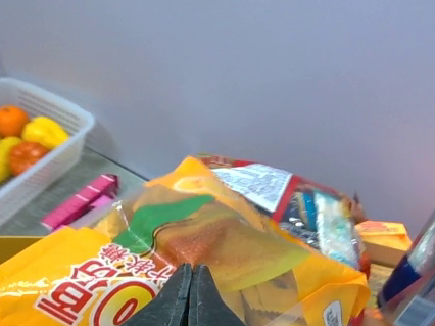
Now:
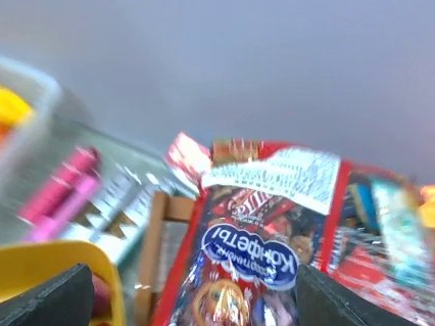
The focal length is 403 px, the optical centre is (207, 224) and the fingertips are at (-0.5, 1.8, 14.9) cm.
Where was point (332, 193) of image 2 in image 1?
[280, 197]
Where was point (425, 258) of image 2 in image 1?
[351, 254]
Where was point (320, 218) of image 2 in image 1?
[266, 212]
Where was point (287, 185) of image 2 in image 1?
[243, 185]
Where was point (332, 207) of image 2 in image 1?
[278, 207]
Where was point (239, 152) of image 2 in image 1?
[216, 164]
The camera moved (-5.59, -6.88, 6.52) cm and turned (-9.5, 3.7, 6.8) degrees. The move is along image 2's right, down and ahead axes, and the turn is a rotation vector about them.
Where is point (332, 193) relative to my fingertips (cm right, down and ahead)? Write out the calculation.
Same point in image 1: (280, 197)
Lens distortion: small
Without the rotation = (280, 197) rotated by (9.5, -3.7, -6.8) degrees = (247, 122)
Parallax in x = 247 - 332 = -85 px
Pixels from centre = 247 - 207 = 40 px
Depth = (focal length · move right - pixels from centre · move ahead) / parallax = (403 · (-5.59) - 40 · 6.52) / (-85) = (-2252.77 - 260.8) / (-85) = -2513.57 / (-85) = 29.6 cm
Right of the camera = (x - centre x) · depth / focal length = (332 - 207) · 29.6 / 403 = 9.2 cm
Down from the camera = (y - centre y) · depth / focal length = (193 - 224) · 29.6 / 403 = -2.3 cm
Offset = (right, down, depth) - fingertips = (9.2, -2.3, 29.6) - (-0.5, 1.8, 14.9) = (9.7, -4.1, 14.7) cm
Would the fingertips close on that exact spot? no
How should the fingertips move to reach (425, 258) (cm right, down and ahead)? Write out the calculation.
Same point in image 1: (351, 254)
Lens distortion: small
Without the rotation = (351, 254) rotated by (9.5, -3.7, -6.8) degrees = (321, 172)
Parallax in x = 321 - 425 = -104 px
Pixels from centre = 321 - 207 = 114 px
Depth = (focal length · move right - pixels from centre · move ahead) / parallax = (403 · (-5.59) - 114 · 6.52) / (-104) = (-2252.77 - 743.28) / (-104) = -2996.05 / (-104) = 28.8 cm
Right of the camera ≈ 15.8 cm
Down from the camera ≈ 2.4 cm
Offset = (right, down, depth) - fingertips = (15.8, 2.4, 28.8) - (-0.5, 1.8, 14.9) = (16.3, 0.6, 13.9) cm
Would the fingertips close on that exact spot? no
